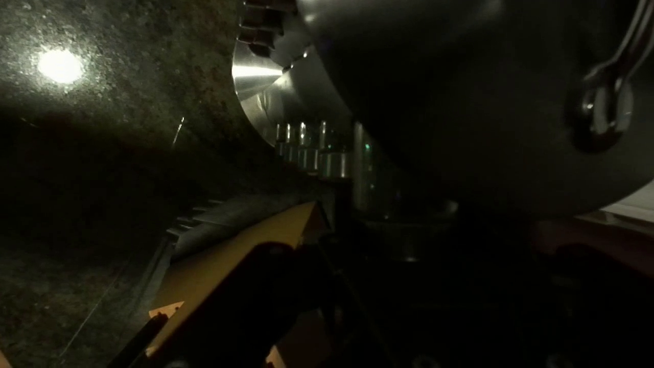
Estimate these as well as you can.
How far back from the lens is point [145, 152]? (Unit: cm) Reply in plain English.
From where the picture was taken, point [145, 152] is about 39.4 centimeters away.

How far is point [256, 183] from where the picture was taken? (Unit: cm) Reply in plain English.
From the viewpoint of this photo, point [256, 183] is 42.9 centimeters away.

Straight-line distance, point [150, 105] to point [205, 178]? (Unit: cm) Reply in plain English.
The distance of point [150, 105] from point [205, 178] is about 9.2 centimeters.

